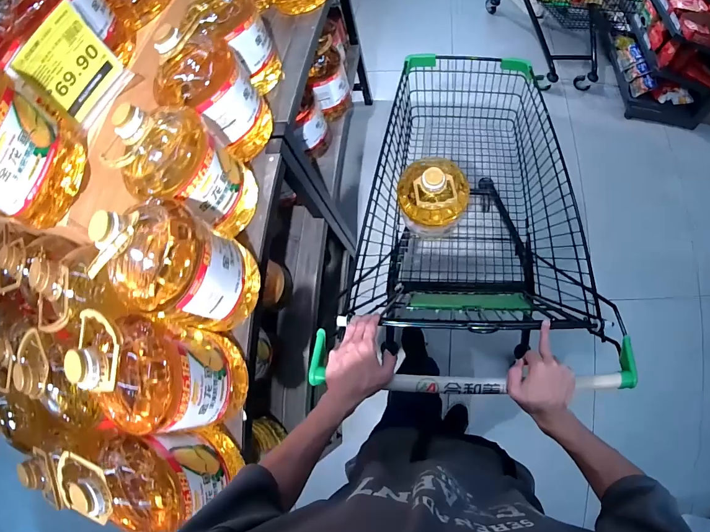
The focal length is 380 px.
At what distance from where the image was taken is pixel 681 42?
0.995m

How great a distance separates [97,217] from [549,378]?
64.0cm

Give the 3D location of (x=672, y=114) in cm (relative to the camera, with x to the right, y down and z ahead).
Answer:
(170.8, -81.6, 141.3)

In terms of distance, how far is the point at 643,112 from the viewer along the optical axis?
144.8cm

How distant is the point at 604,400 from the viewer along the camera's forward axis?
1281mm

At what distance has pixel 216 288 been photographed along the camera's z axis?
0.564 meters

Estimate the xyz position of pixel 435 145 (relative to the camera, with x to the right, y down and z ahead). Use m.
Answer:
(0.250, -0.384, 1.148)

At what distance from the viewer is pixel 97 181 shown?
0.550 meters

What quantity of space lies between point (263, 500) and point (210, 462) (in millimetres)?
233

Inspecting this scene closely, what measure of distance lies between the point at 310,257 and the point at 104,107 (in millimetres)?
732

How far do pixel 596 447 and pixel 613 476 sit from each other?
0.050 meters

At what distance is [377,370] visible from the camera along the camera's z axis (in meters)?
0.537

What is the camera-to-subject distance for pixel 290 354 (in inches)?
42.19

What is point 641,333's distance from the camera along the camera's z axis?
4.226 ft

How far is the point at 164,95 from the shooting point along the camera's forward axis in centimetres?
57.9

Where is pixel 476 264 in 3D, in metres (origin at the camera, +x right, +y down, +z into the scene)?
(0.358, -0.002, 1.089)

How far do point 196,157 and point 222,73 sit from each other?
0.176 metres
